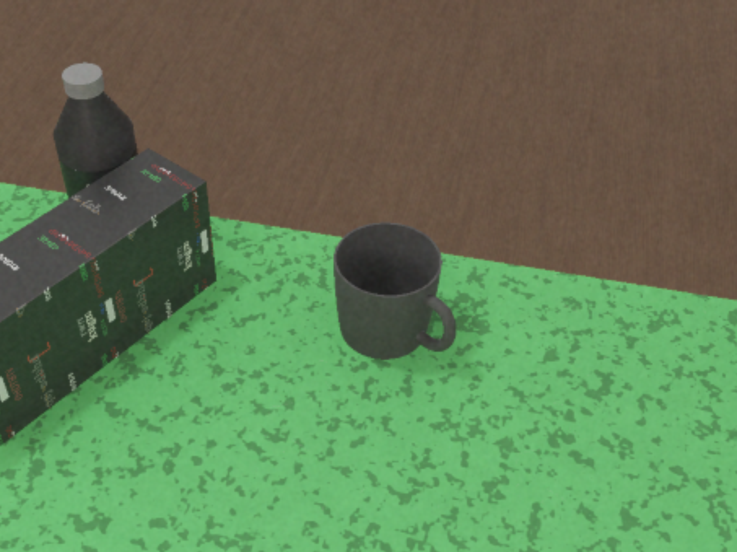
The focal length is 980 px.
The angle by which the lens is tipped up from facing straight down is 46 degrees.
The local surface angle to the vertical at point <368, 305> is 2 degrees.
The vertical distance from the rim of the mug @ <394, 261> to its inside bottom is 3 inches.
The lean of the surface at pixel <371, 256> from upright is 4 degrees.
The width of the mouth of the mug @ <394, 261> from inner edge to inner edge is 3 inches.
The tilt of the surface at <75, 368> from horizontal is 90 degrees.
